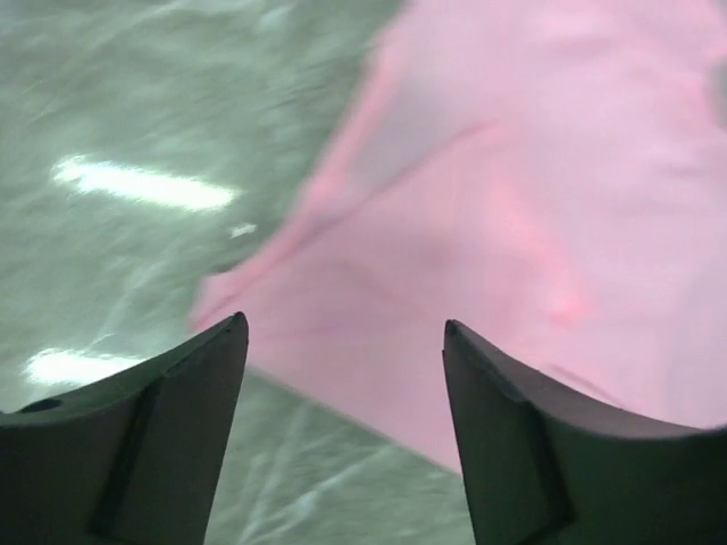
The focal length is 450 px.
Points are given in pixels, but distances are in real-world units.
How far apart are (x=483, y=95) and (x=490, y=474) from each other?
25.1 cm

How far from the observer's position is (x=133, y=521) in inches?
3.14

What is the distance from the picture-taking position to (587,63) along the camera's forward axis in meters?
0.303

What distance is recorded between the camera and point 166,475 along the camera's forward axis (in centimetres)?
9.1

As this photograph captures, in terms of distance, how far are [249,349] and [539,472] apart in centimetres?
21.7

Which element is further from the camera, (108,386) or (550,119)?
(550,119)

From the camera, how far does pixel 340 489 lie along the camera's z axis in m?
0.292

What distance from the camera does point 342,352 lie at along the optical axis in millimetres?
281

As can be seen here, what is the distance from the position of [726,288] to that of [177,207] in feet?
1.386

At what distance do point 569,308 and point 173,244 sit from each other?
10.66 inches

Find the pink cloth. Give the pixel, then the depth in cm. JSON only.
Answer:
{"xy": [545, 170], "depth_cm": 30.4}

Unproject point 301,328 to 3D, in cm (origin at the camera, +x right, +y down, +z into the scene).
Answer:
(-3.7, 3.2, 27.2)

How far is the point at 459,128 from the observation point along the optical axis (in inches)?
11.16

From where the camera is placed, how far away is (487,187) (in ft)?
0.963

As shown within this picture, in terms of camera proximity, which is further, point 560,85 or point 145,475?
point 560,85

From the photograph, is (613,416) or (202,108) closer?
(613,416)

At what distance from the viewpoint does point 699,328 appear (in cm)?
36.0

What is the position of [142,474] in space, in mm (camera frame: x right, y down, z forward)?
(-40, 37, 81)
